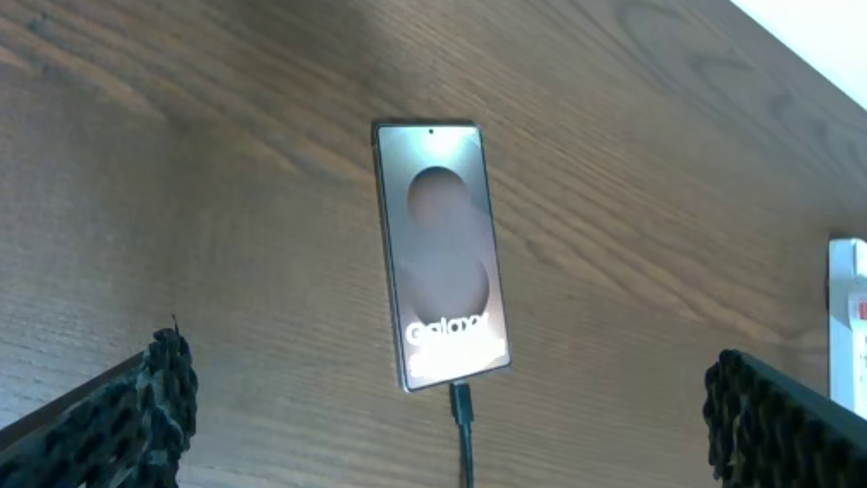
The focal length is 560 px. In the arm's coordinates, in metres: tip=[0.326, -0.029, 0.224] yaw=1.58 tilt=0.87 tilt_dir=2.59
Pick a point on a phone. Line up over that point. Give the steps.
Phone: at (430, 157)
Spot straight below the gripper: (219, 341)
Error right in the image ~ 0.112 m
Error up in the image ~ 0.115 m
Image right, in the arm's axes = (cos(yaw), sin(yaw)) = (cos(1.58), sin(1.58)) = (-0.009, 1.000)
Image up, in the arm's axes = (-sin(yaw), cos(yaw)) = (-1.000, -0.009)
Move = error right * image right + error up * image up = 0.112 * (-0.009, 1.000) + 0.115 * (-1.000, -0.009) = (-0.116, 0.111) m
Goal = tip + move = (0.326, -0.029) + (-0.116, 0.111) = (0.210, 0.082) m
Length of the move = sqrt((-0.116)**2 + 0.111**2) = 0.161 m
Lined up before the move (within 0.02 m)? 0.161 >= 0.02, so no
